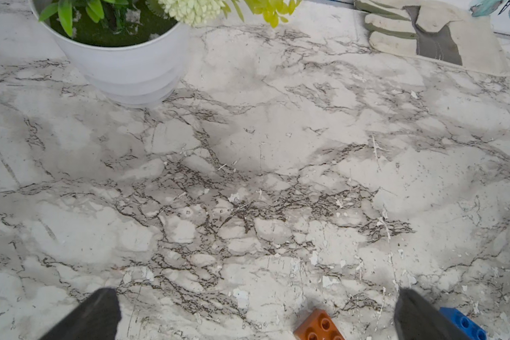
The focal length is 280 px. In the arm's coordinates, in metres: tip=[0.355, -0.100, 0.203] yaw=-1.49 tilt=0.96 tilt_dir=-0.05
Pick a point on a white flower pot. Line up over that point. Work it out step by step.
White flower pot: pixel (136, 73)
Where the gripper would land: (214, 299)
Error right in the picture ~ -0.082 m
Error up in the picture ~ 0.164 m
Picture right, in the arm's axes = (cos(yaw), sin(yaw)) = (cos(-1.49), sin(-1.49)) = (0.081, -0.997)
Picture up, in the arm's axes = (-sin(yaw), cos(yaw)) = (0.997, 0.081)
Move = error right * picture right + error up * picture up = -0.082 * (0.081, -0.997) + 0.164 * (0.997, 0.081) = (0.157, 0.095) m
Target = tip + move = (0.355, -0.100) + (0.157, 0.095) = (0.512, -0.005) m
Length of the move = sqrt(0.157**2 + 0.095**2) = 0.184 m
Lined up already (within 0.02 m)? 0.184 >= 0.02, so no
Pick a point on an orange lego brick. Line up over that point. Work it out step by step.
Orange lego brick: pixel (320, 337)
Where the gripper would land: (214, 299)
Error right in the picture ~ 0.092 m
Error up in the picture ~ -0.028 m
Picture right, in the arm's axes = (cos(yaw), sin(yaw)) = (cos(-1.49), sin(-1.49)) = (0.081, -0.997)
Picture up, in the arm's axes = (-sin(yaw), cos(yaw)) = (0.997, 0.081)
Move = error right * picture right + error up * picture up = 0.092 * (0.081, -0.997) + (-0.028) * (0.997, 0.081) = (-0.020, -0.094) m
Target = tip + move = (0.355, -0.100) + (-0.020, -0.094) = (0.335, -0.194) m
Length of the move = sqrt((-0.020)**2 + (-0.094)**2) = 0.096 m
Lined up already (within 0.02 m)? 0.096 >= 0.02, so no
